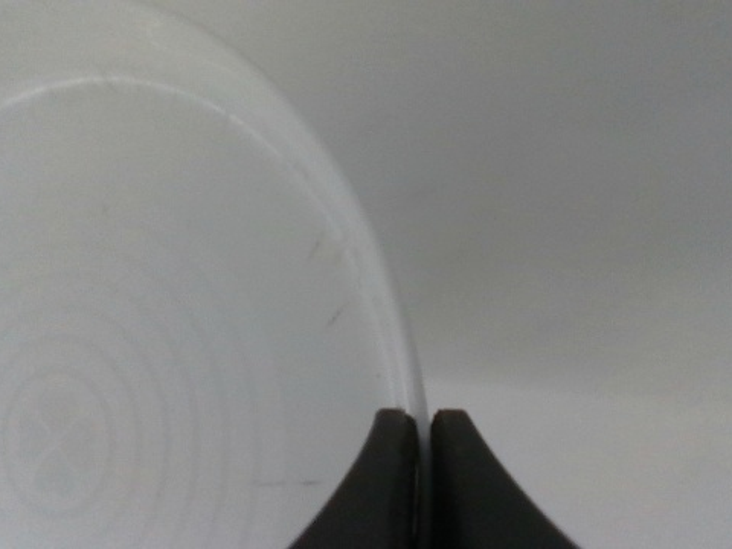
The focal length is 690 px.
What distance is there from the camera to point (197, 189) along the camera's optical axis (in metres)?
0.148

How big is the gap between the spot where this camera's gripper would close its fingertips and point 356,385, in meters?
0.025

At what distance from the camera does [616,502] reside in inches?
9.28

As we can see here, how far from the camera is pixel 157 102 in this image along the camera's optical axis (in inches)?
5.99

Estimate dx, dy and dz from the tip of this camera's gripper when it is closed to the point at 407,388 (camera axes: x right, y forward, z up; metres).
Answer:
(0.007, 0.145, -0.011)

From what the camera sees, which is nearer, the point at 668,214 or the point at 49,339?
the point at 49,339

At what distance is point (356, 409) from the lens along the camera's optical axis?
0.138 metres

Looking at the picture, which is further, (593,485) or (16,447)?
(593,485)

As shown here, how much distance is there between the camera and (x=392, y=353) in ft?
0.881

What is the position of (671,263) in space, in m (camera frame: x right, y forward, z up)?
(0.110, 0.249, 0.004)

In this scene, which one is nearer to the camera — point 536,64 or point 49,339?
point 49,339

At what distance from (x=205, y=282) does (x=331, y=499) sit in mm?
73

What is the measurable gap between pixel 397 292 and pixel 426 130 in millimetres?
70

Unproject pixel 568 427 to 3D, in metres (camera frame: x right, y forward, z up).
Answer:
(0.072, 0.246, -0.055)

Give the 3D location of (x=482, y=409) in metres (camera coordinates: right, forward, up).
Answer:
(0.043, 0.255, -0.050)

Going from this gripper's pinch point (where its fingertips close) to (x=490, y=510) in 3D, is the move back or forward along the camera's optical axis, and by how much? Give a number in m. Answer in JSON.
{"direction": "back", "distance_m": 0.036}

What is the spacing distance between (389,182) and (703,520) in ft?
0.552

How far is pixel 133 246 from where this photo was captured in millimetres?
151

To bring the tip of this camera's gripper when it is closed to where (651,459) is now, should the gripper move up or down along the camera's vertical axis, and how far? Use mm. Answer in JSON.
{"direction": "down", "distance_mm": 31}

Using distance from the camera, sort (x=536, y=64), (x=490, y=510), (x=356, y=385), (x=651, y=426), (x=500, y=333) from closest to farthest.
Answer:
(x=490, y=510) → (x=356, y=385) → (x=651, y=426) → (x=500, y=333) → (x=536, y=64)

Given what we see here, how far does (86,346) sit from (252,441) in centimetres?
4.3

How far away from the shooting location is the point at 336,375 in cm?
13.9

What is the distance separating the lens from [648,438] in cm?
23.7

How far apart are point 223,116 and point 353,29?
0.179m

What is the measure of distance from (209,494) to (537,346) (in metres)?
0.148

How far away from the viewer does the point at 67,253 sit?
6.09 inches

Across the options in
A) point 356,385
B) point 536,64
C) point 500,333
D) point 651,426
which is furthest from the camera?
point 536,64
